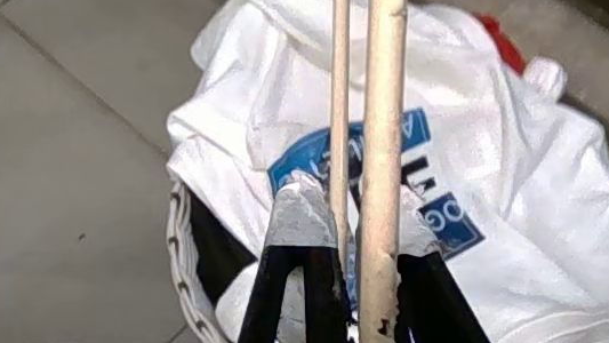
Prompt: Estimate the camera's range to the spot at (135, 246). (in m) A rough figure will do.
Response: 0.97 meters

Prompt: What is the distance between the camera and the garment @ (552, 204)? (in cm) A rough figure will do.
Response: 59 centimeters

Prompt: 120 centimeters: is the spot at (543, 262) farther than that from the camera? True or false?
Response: false

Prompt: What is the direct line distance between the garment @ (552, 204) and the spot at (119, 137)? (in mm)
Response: 650 millimeters

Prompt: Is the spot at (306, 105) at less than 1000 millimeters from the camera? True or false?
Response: true

